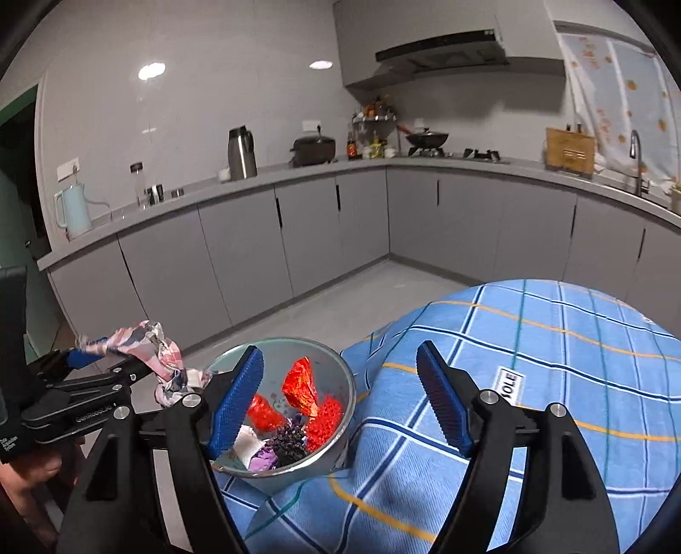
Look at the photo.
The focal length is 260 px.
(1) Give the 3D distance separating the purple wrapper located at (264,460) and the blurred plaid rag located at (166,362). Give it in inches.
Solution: 8.0
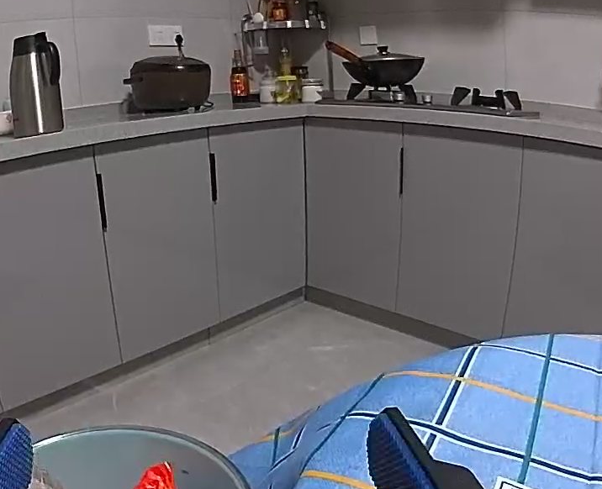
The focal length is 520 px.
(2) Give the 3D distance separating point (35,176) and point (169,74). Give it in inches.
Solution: 26.8
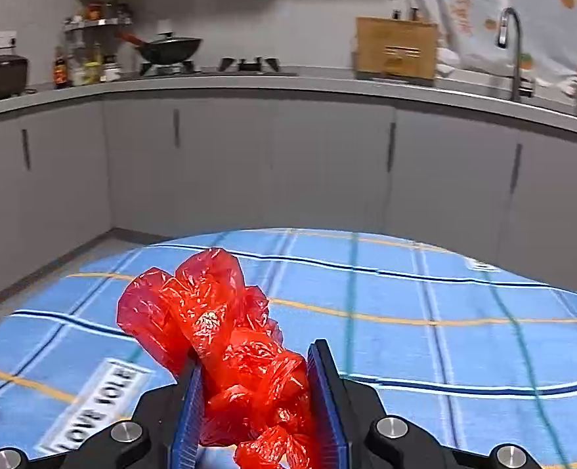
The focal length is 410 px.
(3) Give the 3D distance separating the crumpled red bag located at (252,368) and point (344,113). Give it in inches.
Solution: 51.2
